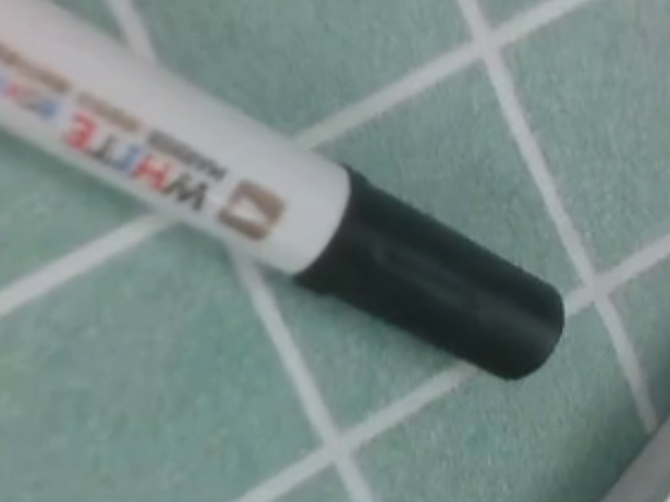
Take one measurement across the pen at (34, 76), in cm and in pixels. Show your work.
Actual size: about 1.6 cm
Endpoints: (7, 130), (67, 13)
Size in pixels = sqrt((67 - 7)^2 + (130 - 13)^2) = 131 px
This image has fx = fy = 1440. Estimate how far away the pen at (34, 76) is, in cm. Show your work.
Distance from the camera = focal length * actual size / size in pixels = 1440 * 1.6 / 131 = 17.6 cm
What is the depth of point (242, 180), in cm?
18.0
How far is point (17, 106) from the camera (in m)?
0.17
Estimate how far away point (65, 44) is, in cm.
17.1
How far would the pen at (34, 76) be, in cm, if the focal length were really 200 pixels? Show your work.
Distance from the camera = focal length * actual size / size in pixels = 200 * 1.6 / 131 = 2.4 cm
